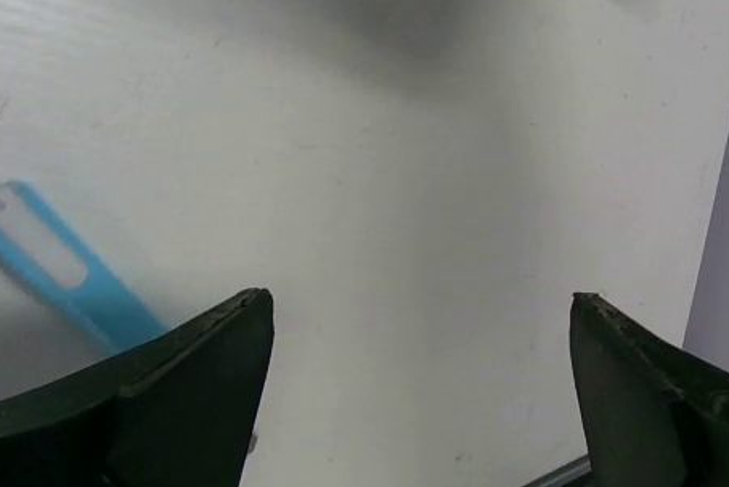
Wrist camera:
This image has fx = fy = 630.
Straight-line range from the fingertips to the light blue pen at (5, 219): eleven centimetres.
